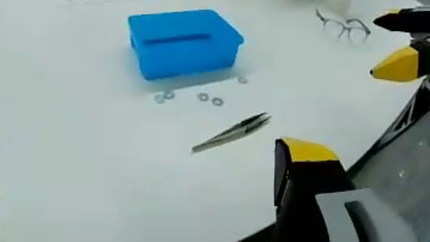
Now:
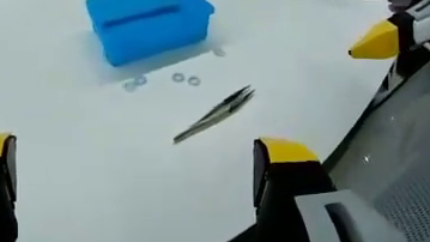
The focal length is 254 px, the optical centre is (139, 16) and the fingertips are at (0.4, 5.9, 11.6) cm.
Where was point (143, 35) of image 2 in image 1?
[177, 54]
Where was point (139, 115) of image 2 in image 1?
[164, 125]
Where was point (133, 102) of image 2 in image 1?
[159, 114]
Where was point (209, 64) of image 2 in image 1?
[232, 88]
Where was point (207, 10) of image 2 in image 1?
[237, 40]
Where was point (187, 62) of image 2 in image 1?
[213, 85]
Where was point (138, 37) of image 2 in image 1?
[172, 57]
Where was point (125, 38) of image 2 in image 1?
[160, 57]
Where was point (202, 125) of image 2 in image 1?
[219, 140]
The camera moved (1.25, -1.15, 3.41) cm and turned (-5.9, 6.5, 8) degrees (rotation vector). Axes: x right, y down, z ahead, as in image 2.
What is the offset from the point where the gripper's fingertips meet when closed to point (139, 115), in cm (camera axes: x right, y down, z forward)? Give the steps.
Same point in image 1: (164, 125)
Lens distortion: too large to triangulate
Estimated depth ≈ 27.1 cm
Right of the camera ≈ 0.0 cm
Down from the camera ≈ 11.1 cm
Offset = (right, down, depth) − fingertips = (0.0, 11.1, 27.1) − (0.4, 5.9, 11.6) = (-0.4, 5.2, 15.5) cm
Between the fingers? no
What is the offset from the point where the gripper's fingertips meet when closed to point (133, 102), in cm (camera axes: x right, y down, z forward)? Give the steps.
Same point in image 1: (159, 114)
Lens distortion: too large to triangulate
Estimated depth ≈ 28.7 cm
Right of the camera ≈ -0.7 cm
Down from the camera ≈ 10.1 cm
Offset = (right, down, depth) − fingertips = (-0.7, 10.1, 28.7) − (0.4, 5.9, 11.6) = (-1.1, 4.2, 17.1) cm
Between the fingers? no
